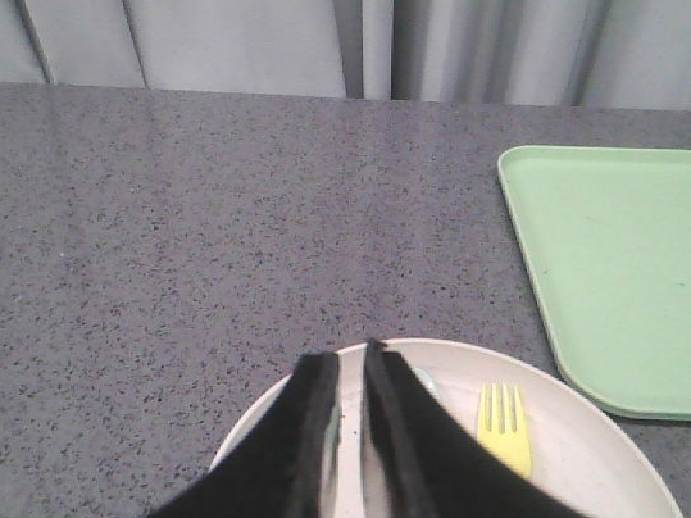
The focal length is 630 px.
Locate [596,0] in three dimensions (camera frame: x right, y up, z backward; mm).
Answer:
(228, 235, -571)

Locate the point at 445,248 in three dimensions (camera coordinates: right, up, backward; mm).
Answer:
(68, 7, -426)

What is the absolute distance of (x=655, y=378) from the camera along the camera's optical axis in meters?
0.341

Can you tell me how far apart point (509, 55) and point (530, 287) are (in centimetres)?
29.6

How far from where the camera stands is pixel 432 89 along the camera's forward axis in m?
0.608

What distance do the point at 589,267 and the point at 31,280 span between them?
352 millimetres

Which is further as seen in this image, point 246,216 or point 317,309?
point 246,216

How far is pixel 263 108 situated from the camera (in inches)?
22.79

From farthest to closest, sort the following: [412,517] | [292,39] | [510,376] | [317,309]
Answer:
1. [292,39]
2. [317,309]
3. [510,376]
4. [412,517]

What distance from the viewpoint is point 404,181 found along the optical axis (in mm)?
491

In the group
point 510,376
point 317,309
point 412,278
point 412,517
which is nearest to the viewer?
point 412,517

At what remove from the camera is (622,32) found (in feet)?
1.915

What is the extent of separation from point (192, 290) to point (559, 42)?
407 millimetres

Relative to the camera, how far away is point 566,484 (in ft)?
0.960

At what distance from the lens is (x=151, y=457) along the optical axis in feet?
0.979

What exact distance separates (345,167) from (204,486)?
1.449 feet

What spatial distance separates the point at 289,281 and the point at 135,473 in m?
0.147

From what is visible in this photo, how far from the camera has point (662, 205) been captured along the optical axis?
0.465 m

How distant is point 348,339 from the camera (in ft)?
1.180

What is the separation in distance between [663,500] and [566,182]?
27.9 centimetres

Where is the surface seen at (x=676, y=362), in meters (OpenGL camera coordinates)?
(0.182, -0.057, -0.350)

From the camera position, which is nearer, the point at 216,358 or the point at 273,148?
the point at 216,358

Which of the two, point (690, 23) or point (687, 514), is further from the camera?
point (690, 23)
